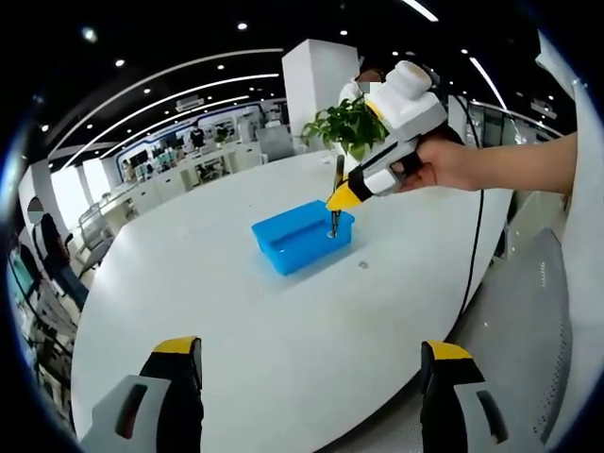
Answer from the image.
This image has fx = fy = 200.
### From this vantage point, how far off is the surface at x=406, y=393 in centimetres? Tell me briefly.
About 15.9 centimeters.

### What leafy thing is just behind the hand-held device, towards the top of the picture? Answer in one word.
Plant

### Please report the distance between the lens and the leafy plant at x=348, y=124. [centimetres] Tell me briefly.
Its depth is about 59.2 centimeters.

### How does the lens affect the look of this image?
The wide-angle lens bends straight lines into curves and leaves the corners dark.

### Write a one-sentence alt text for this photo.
A person holds a white and yellow gripper over a blue container on a white table in a large indoor space.

